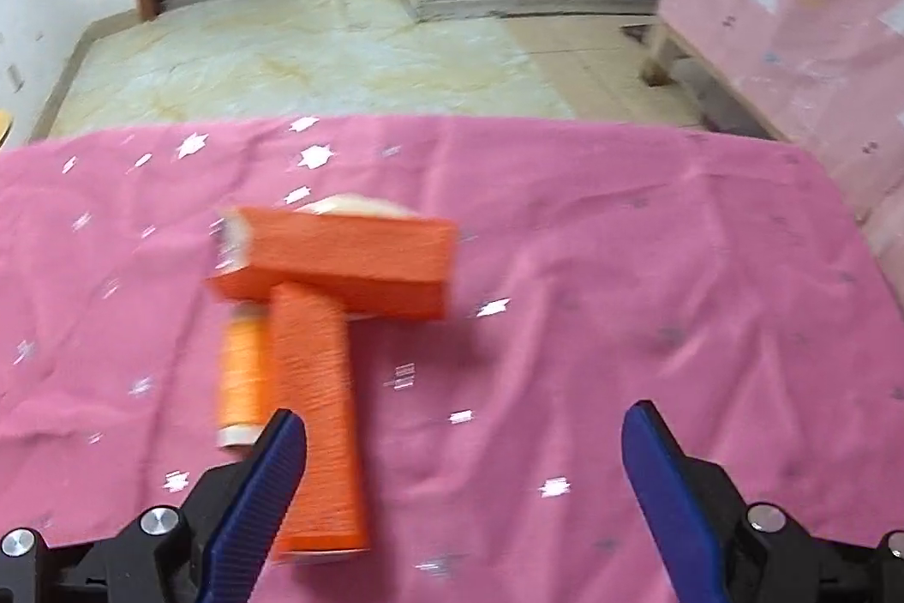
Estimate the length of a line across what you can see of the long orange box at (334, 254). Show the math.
True span ~ 2.9 cm
Endpoints: (330, 295), (338, 214)
Span in the image = sqrt((338 - 330)**2 + (295 - 214)**2) = 81 px
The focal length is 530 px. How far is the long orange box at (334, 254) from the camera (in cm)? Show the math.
Distance = focal length * true span / span in the image = 530 * 2.9 / 81 = 19.0 cm
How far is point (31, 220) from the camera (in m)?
0.225
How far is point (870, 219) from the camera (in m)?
0.965
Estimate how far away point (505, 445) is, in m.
0.179
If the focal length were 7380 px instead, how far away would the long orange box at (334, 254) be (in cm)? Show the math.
Distance = focal length * true span / span in the image = 7380 * 2.9 / 81 = 264.2 cm
